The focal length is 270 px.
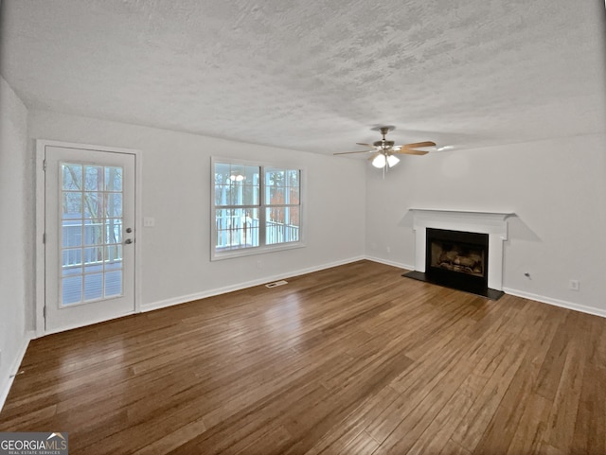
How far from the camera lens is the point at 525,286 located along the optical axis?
13.5 feet

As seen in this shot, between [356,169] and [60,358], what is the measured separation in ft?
18.4

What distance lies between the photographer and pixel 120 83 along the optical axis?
82.0 inches

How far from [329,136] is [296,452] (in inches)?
135

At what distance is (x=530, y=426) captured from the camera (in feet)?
5.82

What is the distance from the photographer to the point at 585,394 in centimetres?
205

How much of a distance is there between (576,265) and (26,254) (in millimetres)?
6621

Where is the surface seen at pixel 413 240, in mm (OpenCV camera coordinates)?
(2262, 272, 5473)

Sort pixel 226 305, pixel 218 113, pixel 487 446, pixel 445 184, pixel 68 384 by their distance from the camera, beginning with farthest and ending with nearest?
pixel 445 184 → pixel 226 305 → pixel 218 113 → pixel 68 384 → pixel 487 446

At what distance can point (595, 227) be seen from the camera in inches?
137

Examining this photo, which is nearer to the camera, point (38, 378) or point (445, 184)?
point (38, 378)

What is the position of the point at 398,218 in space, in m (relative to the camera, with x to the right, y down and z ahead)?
(2.04, -0.20, 5.72)

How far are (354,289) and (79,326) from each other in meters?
3.63

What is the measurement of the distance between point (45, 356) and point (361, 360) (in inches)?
115

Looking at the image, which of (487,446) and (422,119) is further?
(422,119)

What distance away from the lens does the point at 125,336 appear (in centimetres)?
287

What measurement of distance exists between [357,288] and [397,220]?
2116mm

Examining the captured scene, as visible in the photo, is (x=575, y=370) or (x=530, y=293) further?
(x=530, y=293)

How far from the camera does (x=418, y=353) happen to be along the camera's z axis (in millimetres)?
2590

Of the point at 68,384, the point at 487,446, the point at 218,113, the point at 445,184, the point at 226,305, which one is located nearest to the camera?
the point at 487,446

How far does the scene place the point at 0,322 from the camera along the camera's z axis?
1.95m

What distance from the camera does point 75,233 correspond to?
3002 mm

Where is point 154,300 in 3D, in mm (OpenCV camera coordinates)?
(-1979, 974, 3564)
